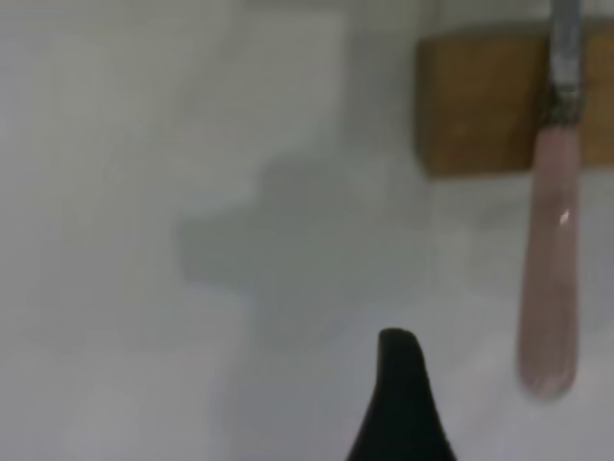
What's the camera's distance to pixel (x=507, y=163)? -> 14.4 cm.
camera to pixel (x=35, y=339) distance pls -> 19.7 cm.
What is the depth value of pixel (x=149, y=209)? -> 18.1 cm.
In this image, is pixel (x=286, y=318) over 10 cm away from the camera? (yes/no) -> Yes.
